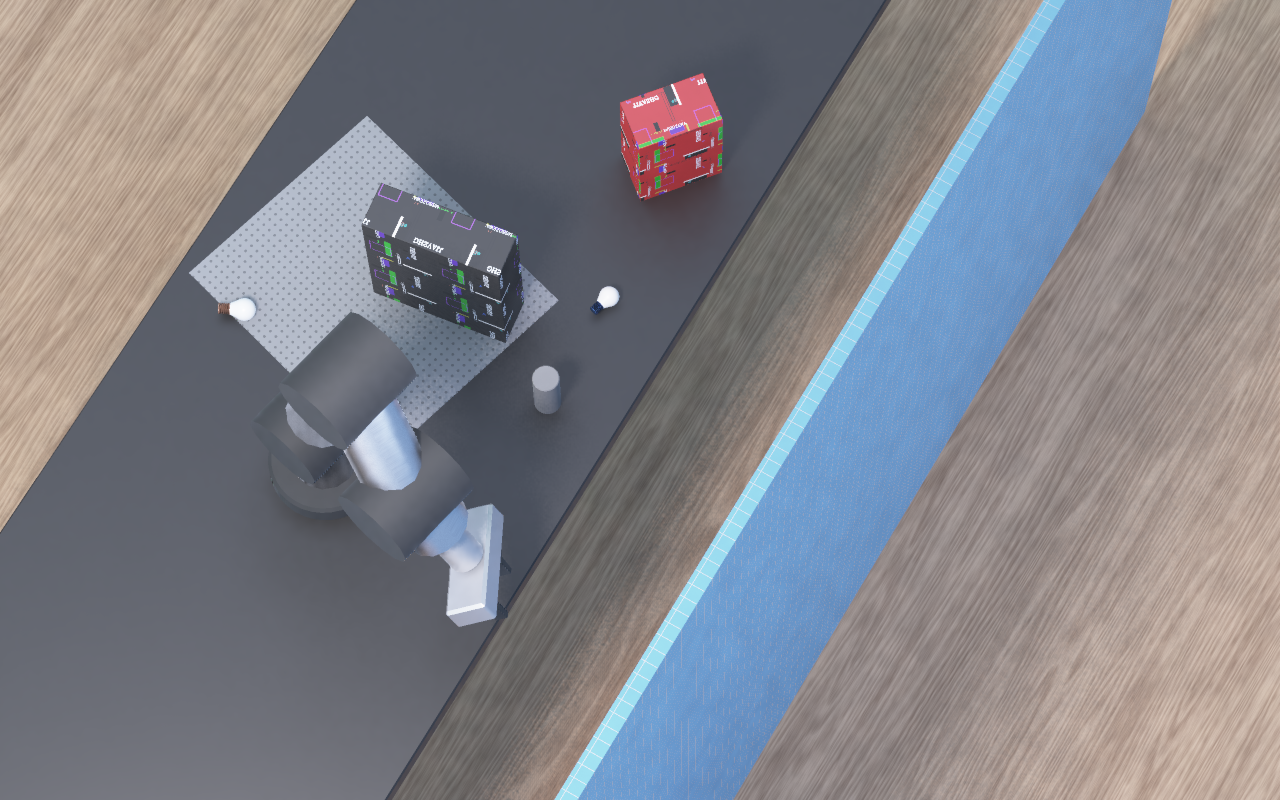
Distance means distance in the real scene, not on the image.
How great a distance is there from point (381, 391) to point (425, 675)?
0.494 m

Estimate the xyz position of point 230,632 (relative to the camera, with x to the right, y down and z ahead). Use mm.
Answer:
(-468, 266, 5079)

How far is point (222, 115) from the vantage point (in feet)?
19.619

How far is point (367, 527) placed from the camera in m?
4.802

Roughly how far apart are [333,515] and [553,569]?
702 millimetres

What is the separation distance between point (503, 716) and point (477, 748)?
54mm

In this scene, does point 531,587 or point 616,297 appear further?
point 531,587

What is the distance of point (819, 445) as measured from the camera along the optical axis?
4.796m

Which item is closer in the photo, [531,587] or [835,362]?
[835,362]

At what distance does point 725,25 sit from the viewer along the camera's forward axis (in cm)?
532.9

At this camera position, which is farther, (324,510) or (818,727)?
(818,727)

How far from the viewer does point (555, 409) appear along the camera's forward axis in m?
5.158

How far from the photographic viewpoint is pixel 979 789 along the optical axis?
5.655 m

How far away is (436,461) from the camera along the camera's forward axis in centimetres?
476.7

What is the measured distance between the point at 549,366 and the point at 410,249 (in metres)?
0.217

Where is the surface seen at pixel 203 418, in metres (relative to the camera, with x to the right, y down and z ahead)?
(-0.508, 0.022, 5.167)

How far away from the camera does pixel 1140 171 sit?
19.485 feet

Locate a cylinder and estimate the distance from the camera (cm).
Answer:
[546,389], 509.0 cm
